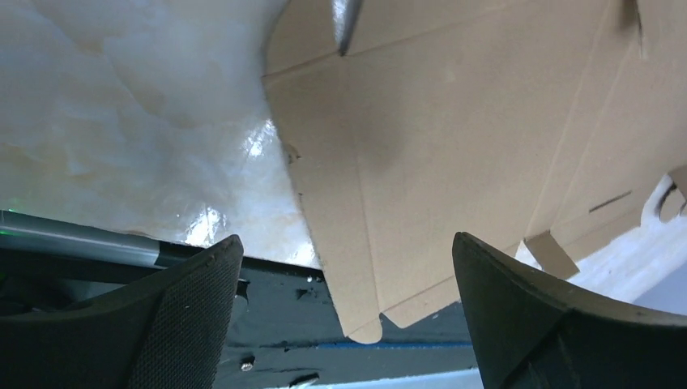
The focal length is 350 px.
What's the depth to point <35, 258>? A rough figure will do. About 5 inches.
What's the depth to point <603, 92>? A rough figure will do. About 8 inches.
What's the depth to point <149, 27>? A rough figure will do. About 4 inches.
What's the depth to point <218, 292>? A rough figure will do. About 5 inches.
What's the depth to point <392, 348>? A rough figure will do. About 13 inches.
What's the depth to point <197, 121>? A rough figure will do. About 5 inches.
